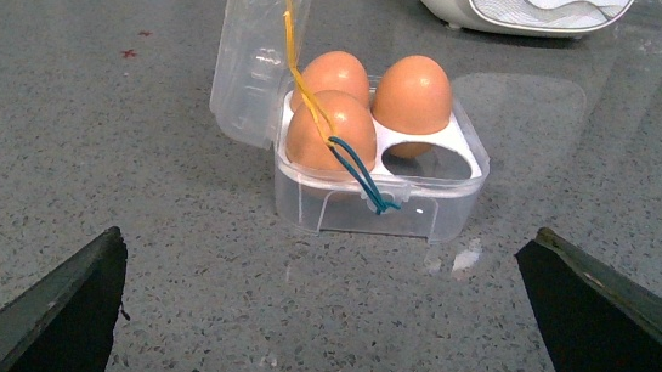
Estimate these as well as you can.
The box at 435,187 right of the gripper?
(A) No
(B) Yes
B
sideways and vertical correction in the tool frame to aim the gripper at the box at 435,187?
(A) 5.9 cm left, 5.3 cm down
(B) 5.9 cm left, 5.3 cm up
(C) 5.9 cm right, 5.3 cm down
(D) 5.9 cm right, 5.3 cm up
C
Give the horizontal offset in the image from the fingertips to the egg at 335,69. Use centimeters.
2.0 cm right.
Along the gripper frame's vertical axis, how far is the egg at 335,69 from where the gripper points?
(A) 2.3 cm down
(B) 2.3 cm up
A
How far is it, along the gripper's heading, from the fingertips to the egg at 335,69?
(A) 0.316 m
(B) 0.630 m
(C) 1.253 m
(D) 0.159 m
D
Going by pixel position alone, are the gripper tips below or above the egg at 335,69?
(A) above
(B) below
B
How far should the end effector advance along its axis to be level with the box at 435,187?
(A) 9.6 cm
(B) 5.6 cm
A
